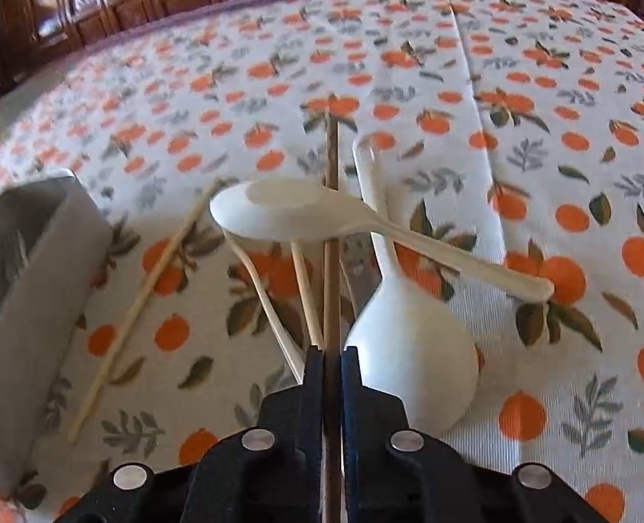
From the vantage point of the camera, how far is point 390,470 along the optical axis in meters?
0.072

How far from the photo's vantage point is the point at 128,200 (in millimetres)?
289

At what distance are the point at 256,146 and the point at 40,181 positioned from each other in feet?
0.548

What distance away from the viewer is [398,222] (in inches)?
8.65

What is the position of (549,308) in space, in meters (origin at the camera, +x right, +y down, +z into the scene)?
(0.105, 0.022, 0.169)

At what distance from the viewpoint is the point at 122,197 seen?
29.3cm

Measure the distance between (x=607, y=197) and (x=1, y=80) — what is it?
215.9 cm

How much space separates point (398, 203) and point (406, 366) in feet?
0.369

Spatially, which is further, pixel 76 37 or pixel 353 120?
pixel 76 37

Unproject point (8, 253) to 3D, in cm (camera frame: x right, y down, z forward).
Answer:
(-25.6, -0.6, 26.2)

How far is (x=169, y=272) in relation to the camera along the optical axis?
0.758ft

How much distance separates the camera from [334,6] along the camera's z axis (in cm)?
49.1

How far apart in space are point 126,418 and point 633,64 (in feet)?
1.686

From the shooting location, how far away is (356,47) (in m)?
0.381

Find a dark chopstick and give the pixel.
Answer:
[332, 183]

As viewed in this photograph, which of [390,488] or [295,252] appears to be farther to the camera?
[295,252]

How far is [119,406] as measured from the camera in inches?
7.13

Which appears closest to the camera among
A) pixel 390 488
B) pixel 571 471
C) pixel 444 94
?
pixel 390 488
